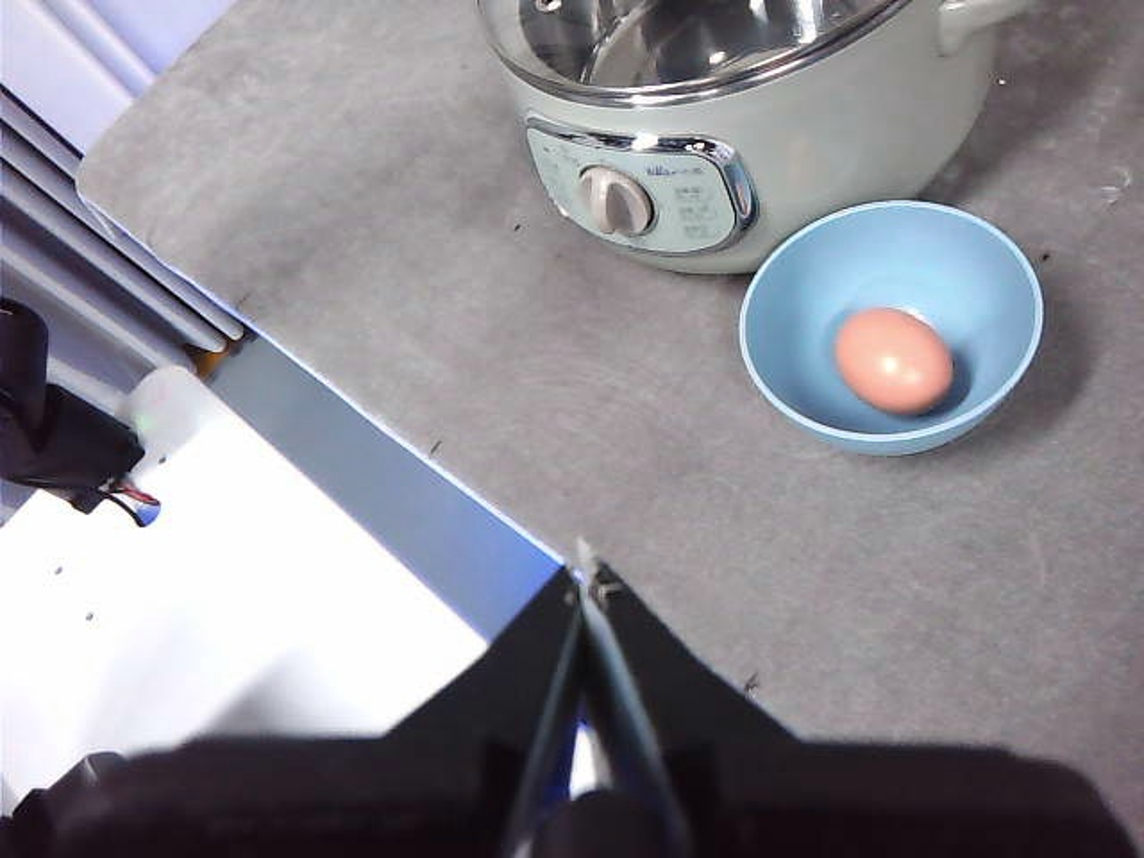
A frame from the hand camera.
**Using the lid as the anchor, which vertical direction in the image is the egg? Answer up or down.**
Down

**Could you check if the lid is to the left or right of the egg in this image?**
Left

**Is the egg skinnier than 1 inch? (yes/no)**
No

